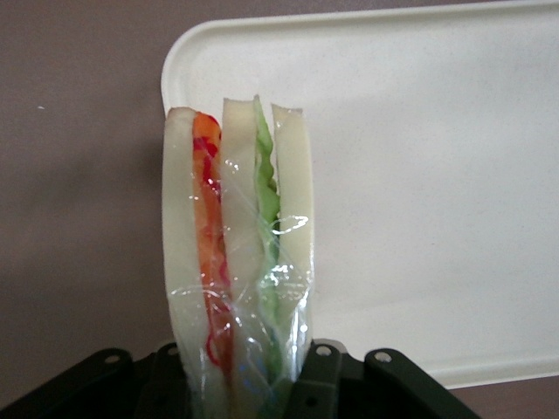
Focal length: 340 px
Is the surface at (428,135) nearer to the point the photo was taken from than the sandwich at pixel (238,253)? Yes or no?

no

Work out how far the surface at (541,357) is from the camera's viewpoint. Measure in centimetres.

Roughly 27.7 cm from the viewpoint.

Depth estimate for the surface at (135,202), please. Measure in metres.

The depth is 0.212 m.

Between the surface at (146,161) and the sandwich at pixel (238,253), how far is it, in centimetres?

Best guess: 13.5 cm.

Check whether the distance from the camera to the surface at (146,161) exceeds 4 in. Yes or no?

yes

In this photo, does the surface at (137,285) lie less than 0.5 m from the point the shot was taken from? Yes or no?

yes

